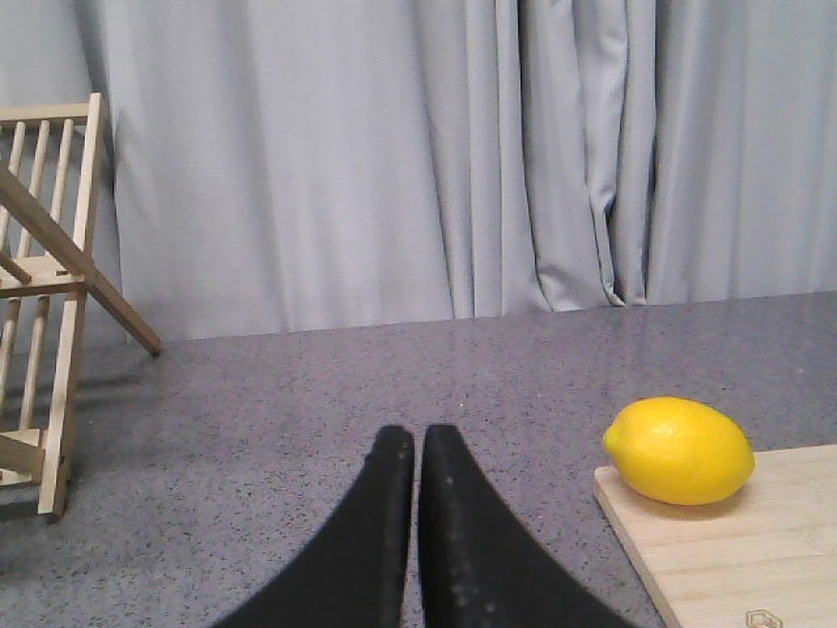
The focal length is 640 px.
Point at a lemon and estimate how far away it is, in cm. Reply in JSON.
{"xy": [682, 452], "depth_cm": 37.7}
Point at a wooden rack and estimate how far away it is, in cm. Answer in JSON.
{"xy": [35, 454], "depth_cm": 44.7}
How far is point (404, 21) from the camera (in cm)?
65.6
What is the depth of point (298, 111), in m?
0.697
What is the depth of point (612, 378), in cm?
60.8
